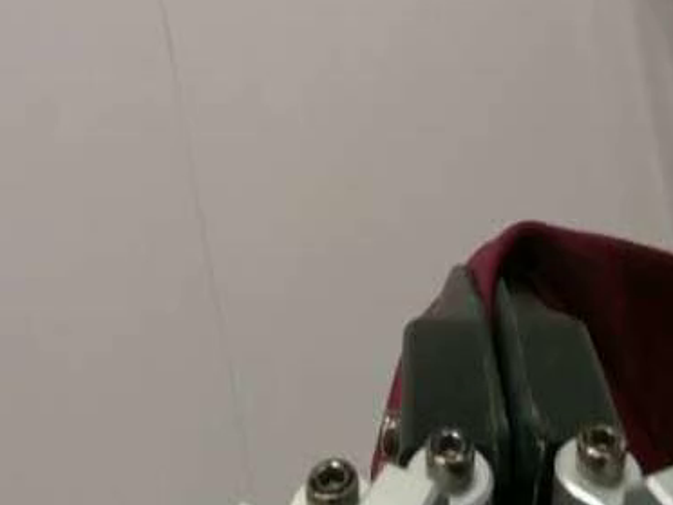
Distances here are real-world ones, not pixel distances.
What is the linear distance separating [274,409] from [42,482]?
8.92 inches

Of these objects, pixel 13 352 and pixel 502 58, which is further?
pixel 502 58

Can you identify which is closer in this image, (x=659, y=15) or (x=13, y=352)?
(x=13, y=352)

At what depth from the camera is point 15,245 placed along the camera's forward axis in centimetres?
59.8

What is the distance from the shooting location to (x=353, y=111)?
2.440 feet

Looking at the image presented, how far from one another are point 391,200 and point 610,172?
37.8 centimetres

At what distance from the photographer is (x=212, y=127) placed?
68.1cm

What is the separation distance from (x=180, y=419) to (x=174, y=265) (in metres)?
0.12

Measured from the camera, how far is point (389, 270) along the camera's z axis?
73.9cm

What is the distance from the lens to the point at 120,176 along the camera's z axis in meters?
0.64

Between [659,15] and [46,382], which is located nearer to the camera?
[46,382]

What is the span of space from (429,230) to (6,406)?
0.48 metres

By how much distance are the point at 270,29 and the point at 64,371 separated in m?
0.35

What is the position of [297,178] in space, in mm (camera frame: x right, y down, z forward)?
(-43, -64, 711)

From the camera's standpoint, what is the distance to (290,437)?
0.68 meters

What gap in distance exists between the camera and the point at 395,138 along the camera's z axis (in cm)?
75.8

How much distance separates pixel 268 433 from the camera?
0.67 m

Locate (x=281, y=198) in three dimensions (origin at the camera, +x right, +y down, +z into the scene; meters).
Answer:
(-0.061, -0.046, 0.702)

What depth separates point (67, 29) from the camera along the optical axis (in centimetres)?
63.2

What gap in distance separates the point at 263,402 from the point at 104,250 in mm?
201

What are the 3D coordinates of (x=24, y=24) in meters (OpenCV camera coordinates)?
(-0.292, -0.160, 0.618)
